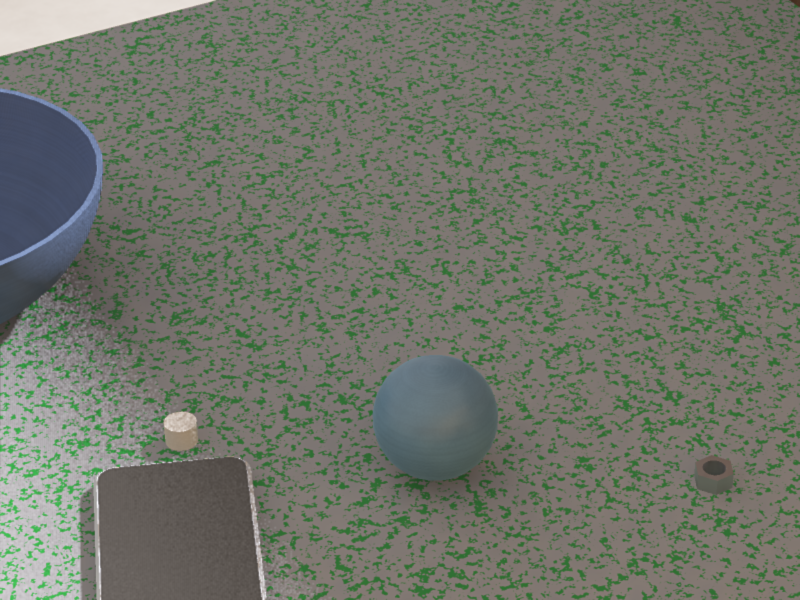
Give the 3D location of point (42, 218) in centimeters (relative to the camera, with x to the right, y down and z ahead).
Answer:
(-18.7, -4.3, 117.5)

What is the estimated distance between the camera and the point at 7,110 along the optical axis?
118.8cm

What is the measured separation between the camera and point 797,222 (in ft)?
3.919

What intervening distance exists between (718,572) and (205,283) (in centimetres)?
32.8

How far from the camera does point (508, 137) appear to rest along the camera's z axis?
4.174 ft

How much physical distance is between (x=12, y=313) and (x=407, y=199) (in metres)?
0.240

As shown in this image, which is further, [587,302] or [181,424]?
[587,302]

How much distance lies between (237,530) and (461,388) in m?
0.116

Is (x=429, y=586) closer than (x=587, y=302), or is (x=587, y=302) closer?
(x=429, y=586)

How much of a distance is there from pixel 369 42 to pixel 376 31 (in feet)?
0.048

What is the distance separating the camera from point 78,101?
131.4cm

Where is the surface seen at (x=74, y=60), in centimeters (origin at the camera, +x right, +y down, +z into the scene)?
(-19.6, -14.4, 135.5)

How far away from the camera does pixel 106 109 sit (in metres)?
1.306

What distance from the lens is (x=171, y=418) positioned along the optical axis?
3.432 ft

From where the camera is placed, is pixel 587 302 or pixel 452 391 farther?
pixel 587 302

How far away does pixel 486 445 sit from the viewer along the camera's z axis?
3.291 ft

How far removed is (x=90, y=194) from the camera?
3.608 feet
